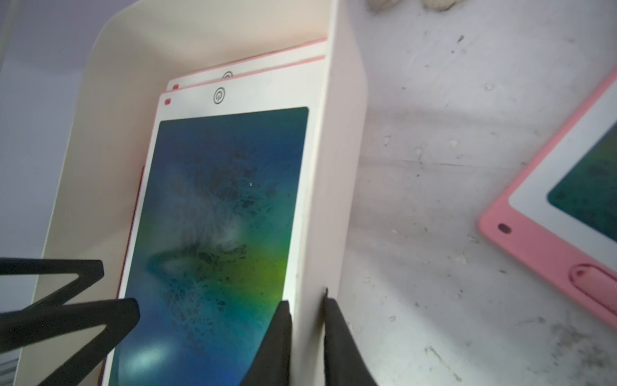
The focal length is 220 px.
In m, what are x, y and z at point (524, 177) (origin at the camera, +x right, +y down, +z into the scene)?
(0.100, -0.005, 0.098)

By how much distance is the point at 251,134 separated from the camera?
0.147 m

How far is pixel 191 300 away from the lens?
159 millimetres

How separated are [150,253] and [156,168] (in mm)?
71

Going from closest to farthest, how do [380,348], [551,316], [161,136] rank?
[551,316], [380,348], [161,136]

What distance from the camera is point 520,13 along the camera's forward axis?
10.6 cm

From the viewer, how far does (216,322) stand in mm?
146

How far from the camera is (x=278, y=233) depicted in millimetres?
132

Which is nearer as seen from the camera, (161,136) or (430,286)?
(430,286)

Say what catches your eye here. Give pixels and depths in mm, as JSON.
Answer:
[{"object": "pink-edged writing tablet", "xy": [217, 200], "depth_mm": 157}]

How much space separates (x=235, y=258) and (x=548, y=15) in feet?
0.673

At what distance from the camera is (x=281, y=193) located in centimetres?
13.3

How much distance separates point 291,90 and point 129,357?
23.5cm

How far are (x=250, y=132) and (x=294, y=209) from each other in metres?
0.060

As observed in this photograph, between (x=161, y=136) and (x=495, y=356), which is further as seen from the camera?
(x=161, y=136)

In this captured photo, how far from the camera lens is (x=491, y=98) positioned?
0.108 metres

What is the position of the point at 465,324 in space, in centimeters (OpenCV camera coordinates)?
(7.7, 6.1, 10.4)

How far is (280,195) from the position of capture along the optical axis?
13.3 cm
